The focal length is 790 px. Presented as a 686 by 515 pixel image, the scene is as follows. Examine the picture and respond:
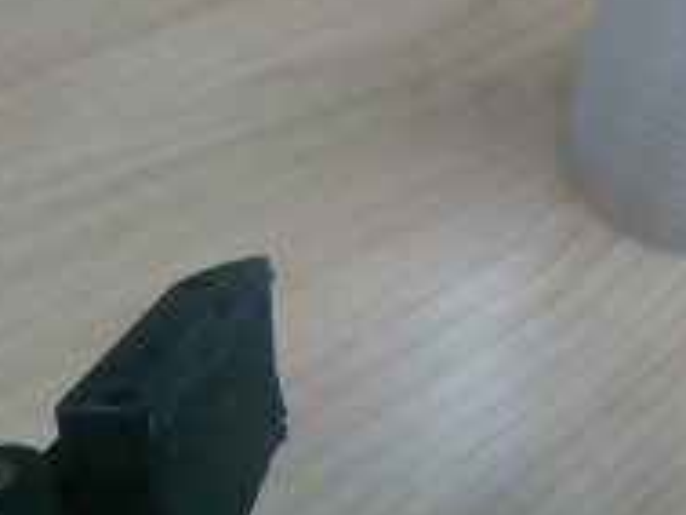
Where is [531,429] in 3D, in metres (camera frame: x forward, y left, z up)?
(0.168, -0.042, -0.038)

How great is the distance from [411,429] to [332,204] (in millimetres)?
70

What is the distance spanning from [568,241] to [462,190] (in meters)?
0.033

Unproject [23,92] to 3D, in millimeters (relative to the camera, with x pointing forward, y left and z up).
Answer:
(247, 92, 48)

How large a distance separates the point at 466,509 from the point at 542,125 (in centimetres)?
12.4

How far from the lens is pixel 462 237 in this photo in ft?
0.674

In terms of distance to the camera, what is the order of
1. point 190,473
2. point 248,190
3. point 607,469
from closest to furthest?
point 190,473
point 607,469
point 248,190

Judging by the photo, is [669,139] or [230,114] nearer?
[669,139]

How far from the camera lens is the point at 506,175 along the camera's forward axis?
220mm

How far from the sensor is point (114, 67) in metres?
0.254

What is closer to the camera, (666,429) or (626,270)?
(666,429)

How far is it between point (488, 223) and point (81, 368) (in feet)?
0.344

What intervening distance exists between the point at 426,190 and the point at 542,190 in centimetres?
3.2

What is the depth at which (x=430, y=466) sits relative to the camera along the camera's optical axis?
0.164m

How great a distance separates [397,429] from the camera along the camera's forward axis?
17.0 centimetres

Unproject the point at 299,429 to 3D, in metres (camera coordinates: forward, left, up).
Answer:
(0.171, 0.009, -0.037)

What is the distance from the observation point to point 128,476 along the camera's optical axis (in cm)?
7.1

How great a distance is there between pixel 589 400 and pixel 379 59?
5.24 inches

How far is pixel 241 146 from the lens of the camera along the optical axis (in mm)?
230

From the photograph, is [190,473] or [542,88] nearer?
[190,473]

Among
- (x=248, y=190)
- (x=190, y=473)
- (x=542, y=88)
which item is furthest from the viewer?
(x=542, y=88)

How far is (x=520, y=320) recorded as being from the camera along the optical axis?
18.7cm

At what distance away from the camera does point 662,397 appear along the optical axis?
0.172 metres
